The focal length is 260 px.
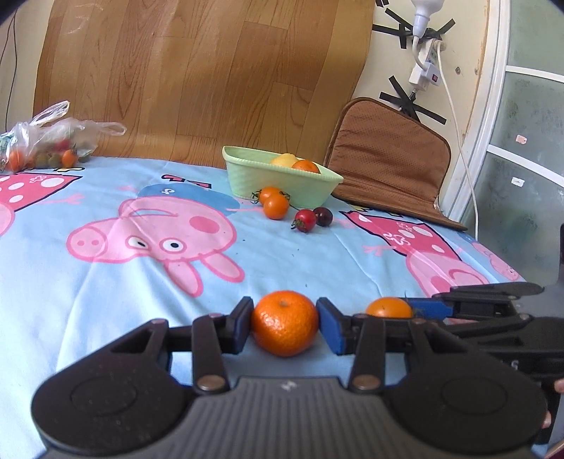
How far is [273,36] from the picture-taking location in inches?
15.71

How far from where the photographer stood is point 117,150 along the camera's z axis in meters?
0.43

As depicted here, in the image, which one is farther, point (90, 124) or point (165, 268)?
point (90, 124)

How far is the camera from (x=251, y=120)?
0.50 meters

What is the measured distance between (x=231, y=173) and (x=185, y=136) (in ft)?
0.81

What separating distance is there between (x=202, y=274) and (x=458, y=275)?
0.31 m

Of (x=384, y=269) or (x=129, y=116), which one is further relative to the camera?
(x=129, y=116)

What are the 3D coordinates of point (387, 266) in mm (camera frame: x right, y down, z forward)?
(104, 25, 265)

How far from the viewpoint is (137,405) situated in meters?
0.04

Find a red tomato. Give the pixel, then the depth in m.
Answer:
(305, 220), 0.285 m

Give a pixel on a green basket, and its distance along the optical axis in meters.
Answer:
[282,180], 0.333 meters

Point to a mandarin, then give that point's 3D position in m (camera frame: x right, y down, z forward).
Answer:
[284,327], at (-0.002, 0.043, 0.130)

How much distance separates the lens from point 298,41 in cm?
41.2

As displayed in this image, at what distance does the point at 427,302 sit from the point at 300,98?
1.568 ft

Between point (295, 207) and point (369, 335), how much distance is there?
293 millimetres

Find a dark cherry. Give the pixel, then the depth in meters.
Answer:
(323, 215), 0.318 meters

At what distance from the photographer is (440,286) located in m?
0.26

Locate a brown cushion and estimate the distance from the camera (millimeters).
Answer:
(388, 159), 588 millimeters

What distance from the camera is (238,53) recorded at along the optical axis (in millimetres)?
409

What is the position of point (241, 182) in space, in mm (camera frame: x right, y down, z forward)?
(-61, -78, 331)

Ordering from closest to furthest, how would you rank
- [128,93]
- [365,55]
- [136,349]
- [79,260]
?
[136,349] < [79,260] < [128,93] < [365,55]

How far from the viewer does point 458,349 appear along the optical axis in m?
0.07
